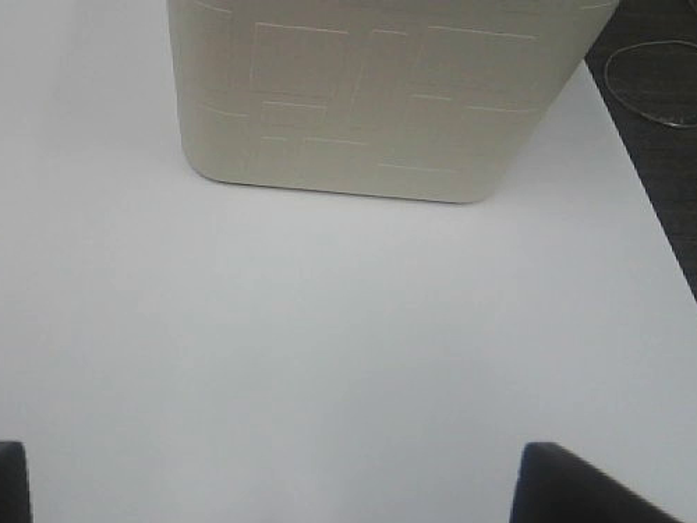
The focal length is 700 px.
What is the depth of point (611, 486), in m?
0.100
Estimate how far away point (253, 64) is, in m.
0.350
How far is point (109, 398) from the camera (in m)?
0.359
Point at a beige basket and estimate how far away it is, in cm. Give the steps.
Location: (377, 91)
Opposite edges: (177, 101), (552, 101)
Size in the image = 552 - 177 = 375 px
Real size ≈ 20.1 cm
Depth = focal length * real size / size in the image = 700 * 20.1 / 375 = 37.5 cm
